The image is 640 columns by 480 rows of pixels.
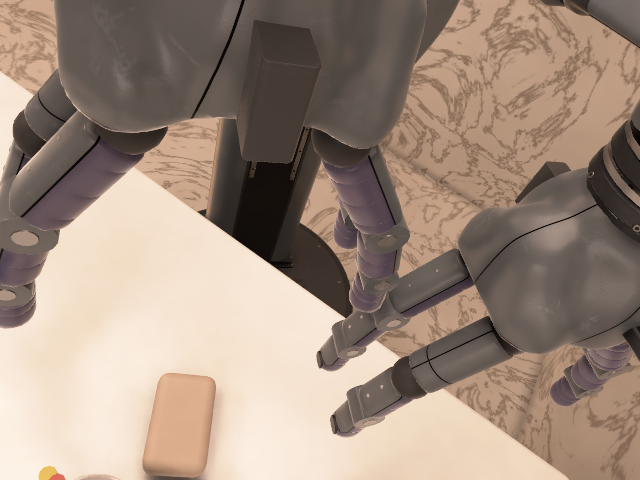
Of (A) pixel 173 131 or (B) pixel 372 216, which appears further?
(A) pixel 173 131

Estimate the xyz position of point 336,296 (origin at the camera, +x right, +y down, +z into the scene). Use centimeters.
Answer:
(4.6, 15.9, 139.5)

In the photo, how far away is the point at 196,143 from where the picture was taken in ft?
6.593

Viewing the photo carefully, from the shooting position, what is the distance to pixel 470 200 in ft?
7.352

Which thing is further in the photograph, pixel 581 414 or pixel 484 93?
pixel 484 93

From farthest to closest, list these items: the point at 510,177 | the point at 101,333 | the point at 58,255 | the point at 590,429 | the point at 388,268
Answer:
the point at 510,177 > the point at 590,429 > the point at 58,255 > the point at 101,333 > the point at 388,268

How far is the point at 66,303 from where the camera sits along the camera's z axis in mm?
515

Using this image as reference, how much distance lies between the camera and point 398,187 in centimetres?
217.5

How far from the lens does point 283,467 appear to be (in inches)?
18.56

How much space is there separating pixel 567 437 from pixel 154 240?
120.0 centimetres

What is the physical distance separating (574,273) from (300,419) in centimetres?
35.9

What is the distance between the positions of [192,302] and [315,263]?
90.4cm

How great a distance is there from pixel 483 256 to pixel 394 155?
2128 millimetres

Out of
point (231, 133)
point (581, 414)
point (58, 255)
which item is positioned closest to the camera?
point (58, 255)

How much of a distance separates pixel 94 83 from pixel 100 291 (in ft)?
1.481

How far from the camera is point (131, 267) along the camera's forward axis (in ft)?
1.843

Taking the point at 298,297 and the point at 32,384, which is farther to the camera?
the point at 298,297

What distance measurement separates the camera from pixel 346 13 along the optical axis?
130 mm

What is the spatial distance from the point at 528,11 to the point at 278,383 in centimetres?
167.9

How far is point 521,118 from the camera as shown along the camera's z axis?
1913 mm

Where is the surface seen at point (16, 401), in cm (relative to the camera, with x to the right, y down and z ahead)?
(-27.3, 14.5, 44.6)

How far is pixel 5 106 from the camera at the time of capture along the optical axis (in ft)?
2.174

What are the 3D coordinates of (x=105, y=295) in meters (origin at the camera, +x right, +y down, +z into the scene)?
(-0.230, 0.060, 0.532)
